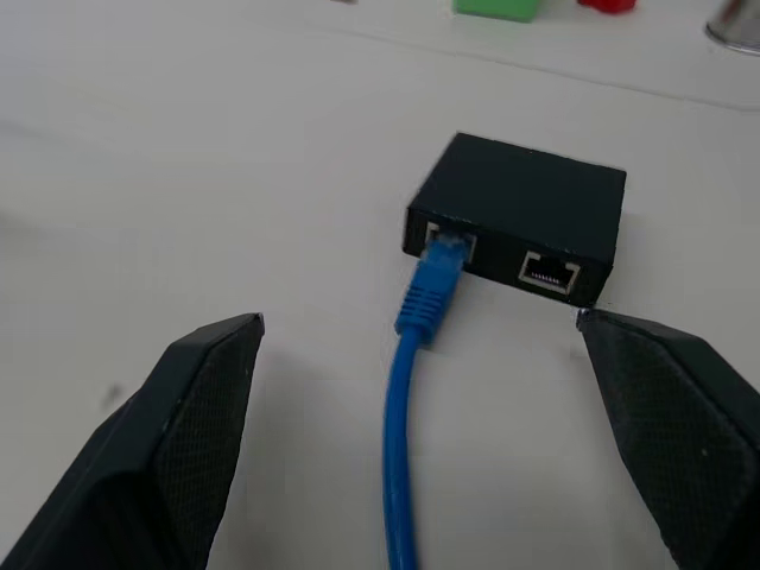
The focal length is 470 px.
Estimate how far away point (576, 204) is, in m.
0.14
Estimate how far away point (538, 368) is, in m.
0.12
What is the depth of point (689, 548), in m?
0.07
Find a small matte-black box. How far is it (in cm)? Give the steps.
Location: (537, 213)
Edge pixels: (416, 195), (615, 242)
Size in the image = sqrt((615 - 416)^2 + (242 - 195)^2) = 204 px
True size ≈ 5.6 cm
Depth = focal length * true size / size in the image = 470 * 5.6 / 204 = 12.9 cm
